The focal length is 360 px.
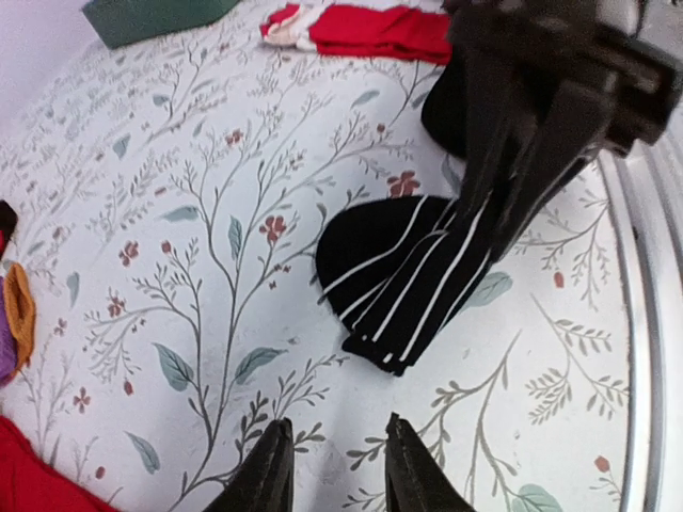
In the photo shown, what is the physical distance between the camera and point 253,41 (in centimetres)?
31.5

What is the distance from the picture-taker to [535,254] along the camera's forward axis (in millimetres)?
159

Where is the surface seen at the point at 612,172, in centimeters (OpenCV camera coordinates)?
(16.7, -4.8, 17.5)

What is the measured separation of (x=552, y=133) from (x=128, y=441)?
0.222 m

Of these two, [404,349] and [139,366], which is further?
[139,366]

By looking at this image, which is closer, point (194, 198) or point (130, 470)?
point (130, 470)

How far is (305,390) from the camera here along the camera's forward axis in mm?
145

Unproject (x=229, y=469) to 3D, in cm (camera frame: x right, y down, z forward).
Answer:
(-4.6, 9.3, 13.0)

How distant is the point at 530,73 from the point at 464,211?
0.198 feet

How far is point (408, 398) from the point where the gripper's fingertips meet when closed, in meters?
0.052

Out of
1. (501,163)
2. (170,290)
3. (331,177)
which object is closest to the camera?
(501,163)

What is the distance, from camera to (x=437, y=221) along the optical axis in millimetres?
163

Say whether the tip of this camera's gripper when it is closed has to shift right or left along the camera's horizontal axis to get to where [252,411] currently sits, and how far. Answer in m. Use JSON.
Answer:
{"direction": "left", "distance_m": 0.037}

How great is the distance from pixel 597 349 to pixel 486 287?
6.1cm

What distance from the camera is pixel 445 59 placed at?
0.244 meters

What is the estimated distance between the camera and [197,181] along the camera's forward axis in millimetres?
218

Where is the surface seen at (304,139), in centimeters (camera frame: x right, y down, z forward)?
(-2.1, -7.0, 22.2)

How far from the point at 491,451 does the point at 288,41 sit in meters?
0.323

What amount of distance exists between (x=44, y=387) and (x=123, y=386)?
6.9 centimetres

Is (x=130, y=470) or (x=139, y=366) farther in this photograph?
(x=139, y=366)

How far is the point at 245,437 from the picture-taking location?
137 millimetres

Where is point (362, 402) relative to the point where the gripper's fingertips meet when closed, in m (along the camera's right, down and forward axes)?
(0.009, 0.010, 0.045)

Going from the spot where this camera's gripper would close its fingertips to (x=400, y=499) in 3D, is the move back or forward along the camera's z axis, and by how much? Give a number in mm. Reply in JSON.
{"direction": "back", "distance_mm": 21}

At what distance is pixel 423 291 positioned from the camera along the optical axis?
136 millimetres

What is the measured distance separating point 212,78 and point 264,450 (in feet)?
1.010

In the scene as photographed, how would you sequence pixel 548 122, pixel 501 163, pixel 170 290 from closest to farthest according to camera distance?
pixel 548 122 < pixel 501 163 < pixel 170 290

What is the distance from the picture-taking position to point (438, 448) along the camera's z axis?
4.89 inches
